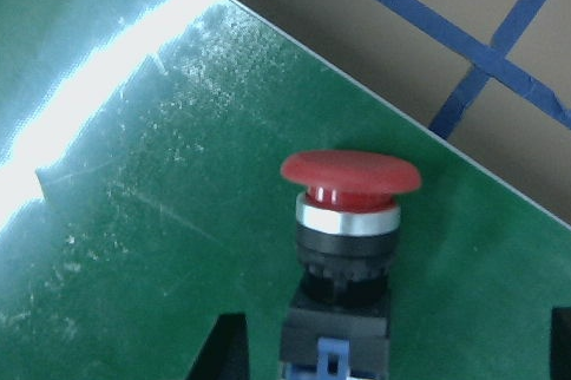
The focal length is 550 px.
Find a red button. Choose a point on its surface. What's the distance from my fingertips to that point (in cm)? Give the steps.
Where the fingertips would meet: pixel (395, 326), depth ~ 16.0 cm
Red button: pixel (346, 181), depth ~ 15.6 cm
Ahead = object depth - fingertip depth = 15.6 - 16.0 = -0.4 cm
Right of the fingertips ~ -1.4 cm
Down from the fingertips ~ -4.3 cm
Distance = sqrt(ahead**2 + right**2 + down**2) = sqrt((-0.4)**2 + (-1.4)**2 + (-4.3)**2) = 4.5 cm
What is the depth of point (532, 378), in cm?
17.3
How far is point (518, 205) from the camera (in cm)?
17.2
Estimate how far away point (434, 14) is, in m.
0.242
